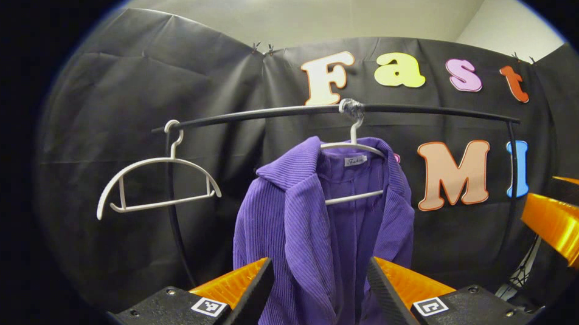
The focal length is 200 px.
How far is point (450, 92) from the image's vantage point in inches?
21.25

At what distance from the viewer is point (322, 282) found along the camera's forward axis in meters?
0.165

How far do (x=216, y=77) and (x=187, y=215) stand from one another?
63.4cm

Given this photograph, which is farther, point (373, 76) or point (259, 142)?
point (259, 142)

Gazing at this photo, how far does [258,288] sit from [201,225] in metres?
0.612

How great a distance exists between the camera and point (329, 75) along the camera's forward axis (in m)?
0.807

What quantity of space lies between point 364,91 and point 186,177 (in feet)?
2.547

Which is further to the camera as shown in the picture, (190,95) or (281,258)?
(190,95)

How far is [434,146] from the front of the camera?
536mm

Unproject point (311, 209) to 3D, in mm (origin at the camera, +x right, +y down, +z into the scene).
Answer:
(22, 55, 192)

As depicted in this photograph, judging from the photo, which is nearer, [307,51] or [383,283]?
[383,283]

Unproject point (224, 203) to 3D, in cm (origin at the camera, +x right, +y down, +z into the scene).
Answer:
(-26.0, 17.5, 71.9)

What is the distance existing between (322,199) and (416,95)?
2.324 ft

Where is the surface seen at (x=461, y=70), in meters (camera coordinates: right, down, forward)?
(0.729, -0.493, 0.514)

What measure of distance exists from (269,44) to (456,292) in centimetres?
145.7

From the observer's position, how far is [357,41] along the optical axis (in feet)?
2.561

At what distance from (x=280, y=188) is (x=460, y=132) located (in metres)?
0.701

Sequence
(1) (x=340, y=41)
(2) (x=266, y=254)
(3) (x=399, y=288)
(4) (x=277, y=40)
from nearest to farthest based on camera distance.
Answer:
(3) (x=399, y=288), (2) (x=266, y=254), (1) (x=340, y=41), (4) (x=277, y=40)

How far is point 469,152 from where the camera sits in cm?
46.7

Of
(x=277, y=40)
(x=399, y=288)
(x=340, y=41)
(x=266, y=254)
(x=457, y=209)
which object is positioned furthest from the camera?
(x=277, y=40)

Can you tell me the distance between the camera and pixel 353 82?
75.1cm

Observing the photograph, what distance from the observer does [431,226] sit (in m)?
0.516

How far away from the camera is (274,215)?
0.201 meters
